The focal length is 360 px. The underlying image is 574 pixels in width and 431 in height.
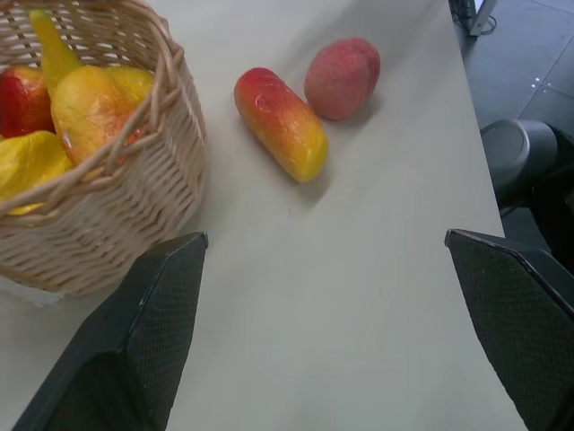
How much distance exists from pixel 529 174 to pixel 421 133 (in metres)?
0.186

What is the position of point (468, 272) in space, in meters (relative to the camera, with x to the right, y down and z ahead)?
(0.047, 0.014, 0.091)

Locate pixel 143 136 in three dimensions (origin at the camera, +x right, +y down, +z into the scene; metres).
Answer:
(-0.071, -0.041, 0.176)

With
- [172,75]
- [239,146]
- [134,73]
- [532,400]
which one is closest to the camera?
[532,400]

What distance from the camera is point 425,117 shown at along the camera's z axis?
0.306 metres

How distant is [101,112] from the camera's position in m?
0.200

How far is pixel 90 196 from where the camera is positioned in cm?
17.0

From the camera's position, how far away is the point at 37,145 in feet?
0.697

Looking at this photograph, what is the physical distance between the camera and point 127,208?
0.638 ft

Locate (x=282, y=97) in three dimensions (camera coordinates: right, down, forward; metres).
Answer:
(-0.003, -0.094, 0.275)

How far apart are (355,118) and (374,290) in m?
0.153

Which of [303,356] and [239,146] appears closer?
[303,356]

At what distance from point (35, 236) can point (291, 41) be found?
11.80 inches

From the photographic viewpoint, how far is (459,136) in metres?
0.295

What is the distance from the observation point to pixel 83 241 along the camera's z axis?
0.191m

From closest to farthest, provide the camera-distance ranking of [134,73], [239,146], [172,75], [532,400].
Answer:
[532,400], [172,75], [134,73], [239,146]

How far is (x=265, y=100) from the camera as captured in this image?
277 mm

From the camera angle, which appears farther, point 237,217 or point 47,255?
point 237,217

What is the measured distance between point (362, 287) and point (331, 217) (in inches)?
2.24

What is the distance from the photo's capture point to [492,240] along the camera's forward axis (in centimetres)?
8.5

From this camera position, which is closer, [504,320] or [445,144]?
[504,320]

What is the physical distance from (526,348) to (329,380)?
0.161 m

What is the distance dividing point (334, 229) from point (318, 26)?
0.793 feet
